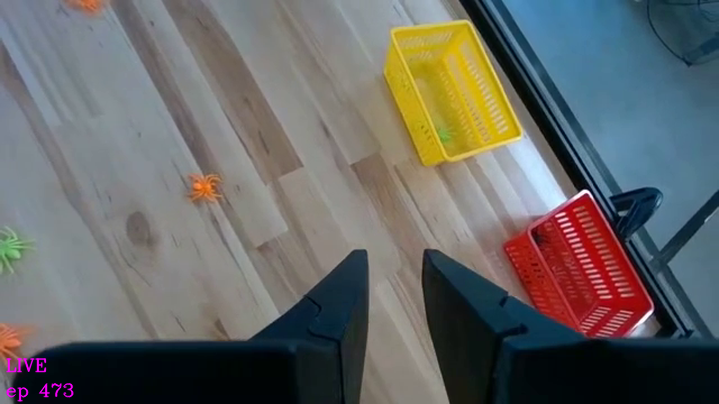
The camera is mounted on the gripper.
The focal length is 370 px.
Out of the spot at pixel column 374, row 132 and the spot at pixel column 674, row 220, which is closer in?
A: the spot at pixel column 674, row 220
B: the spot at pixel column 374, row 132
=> B
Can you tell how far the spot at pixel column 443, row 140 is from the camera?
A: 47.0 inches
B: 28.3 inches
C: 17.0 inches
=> C
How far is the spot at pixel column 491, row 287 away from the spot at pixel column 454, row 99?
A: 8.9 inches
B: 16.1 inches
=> B
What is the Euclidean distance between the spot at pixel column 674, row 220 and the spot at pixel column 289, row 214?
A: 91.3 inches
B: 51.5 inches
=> A
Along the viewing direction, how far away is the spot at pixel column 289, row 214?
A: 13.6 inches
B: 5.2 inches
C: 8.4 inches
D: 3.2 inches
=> A
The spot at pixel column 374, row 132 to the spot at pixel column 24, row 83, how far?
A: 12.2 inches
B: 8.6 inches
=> A
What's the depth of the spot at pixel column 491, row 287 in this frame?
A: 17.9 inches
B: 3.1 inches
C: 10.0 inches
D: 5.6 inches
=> B
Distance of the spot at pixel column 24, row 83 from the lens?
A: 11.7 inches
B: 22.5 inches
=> A
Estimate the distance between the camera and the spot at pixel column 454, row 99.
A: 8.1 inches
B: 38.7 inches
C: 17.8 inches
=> C
